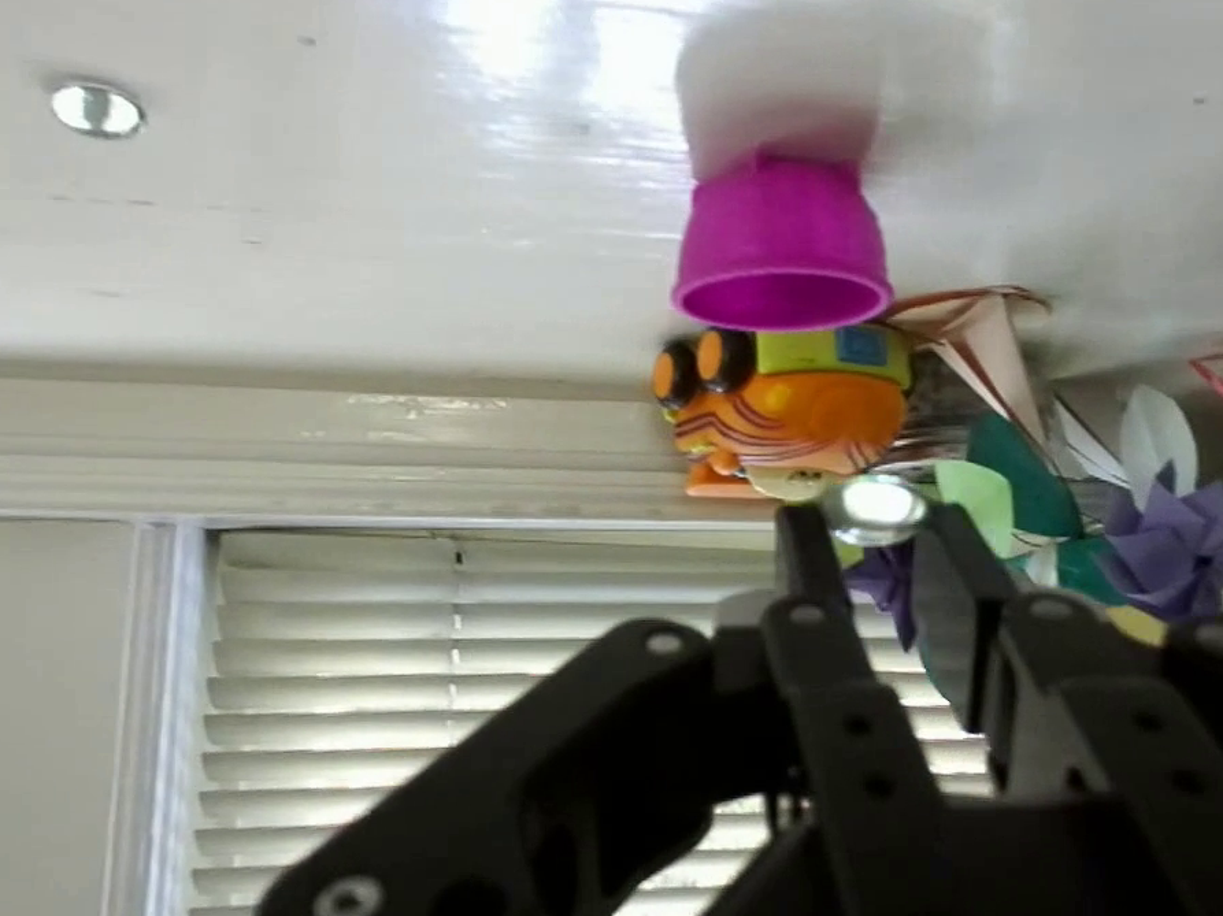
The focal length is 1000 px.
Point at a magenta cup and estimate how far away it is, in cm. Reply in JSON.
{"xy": [782, 240], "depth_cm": 24.6}
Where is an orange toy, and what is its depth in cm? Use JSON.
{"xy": [782, 400], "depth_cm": 39.2}
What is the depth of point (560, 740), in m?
0.102
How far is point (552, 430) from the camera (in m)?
0.548
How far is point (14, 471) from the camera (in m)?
0.500
